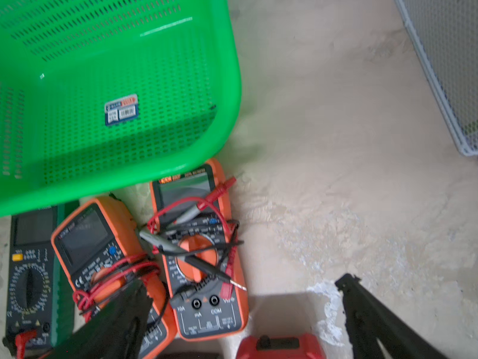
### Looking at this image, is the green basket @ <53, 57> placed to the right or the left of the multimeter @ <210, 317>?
Left.

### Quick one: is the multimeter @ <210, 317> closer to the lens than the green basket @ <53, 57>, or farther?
Closer.

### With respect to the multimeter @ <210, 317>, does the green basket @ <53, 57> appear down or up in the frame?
Up.

